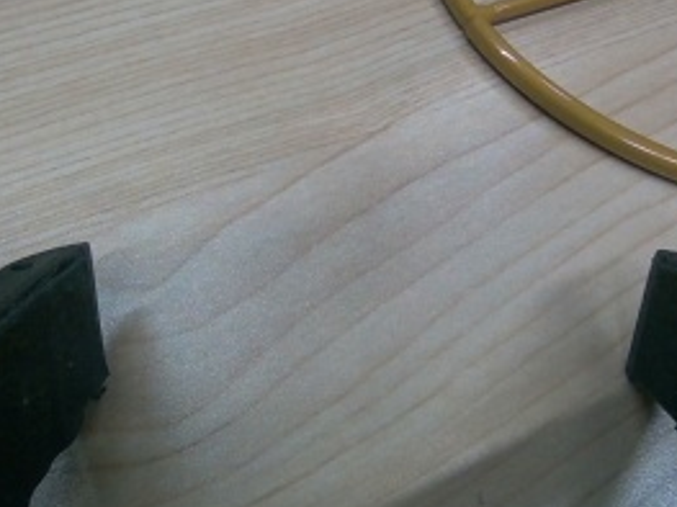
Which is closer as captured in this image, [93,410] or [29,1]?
[93,410]

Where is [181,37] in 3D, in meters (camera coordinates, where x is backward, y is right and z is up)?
(-0.129, -0.037, 0.051)

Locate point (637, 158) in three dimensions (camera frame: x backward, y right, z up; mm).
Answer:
(-116, 61, 19)

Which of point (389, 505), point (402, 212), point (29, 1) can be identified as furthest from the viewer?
point (29, 1)

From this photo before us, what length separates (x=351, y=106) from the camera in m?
0.122

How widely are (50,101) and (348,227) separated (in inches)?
2.84

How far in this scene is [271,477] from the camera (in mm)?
90

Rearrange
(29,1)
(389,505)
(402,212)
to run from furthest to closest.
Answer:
(29,1) > (402,212) > (389,505)

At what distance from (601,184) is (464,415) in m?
0.056

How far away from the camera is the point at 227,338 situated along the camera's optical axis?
0.327 ft

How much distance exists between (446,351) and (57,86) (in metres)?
0.101

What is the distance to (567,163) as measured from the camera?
0.118 meters

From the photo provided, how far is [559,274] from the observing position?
107mm

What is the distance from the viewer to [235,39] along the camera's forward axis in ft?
0.424

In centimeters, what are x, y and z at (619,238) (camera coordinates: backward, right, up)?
(-11.1, 5.5, 0.3)

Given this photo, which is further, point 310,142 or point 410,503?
point 310,142

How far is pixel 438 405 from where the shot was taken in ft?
0.315

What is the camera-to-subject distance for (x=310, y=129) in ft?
0.391

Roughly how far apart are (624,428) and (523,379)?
18mm

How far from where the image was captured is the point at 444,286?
105mm

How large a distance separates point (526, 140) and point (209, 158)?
67 mm

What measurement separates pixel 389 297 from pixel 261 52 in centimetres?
6.5
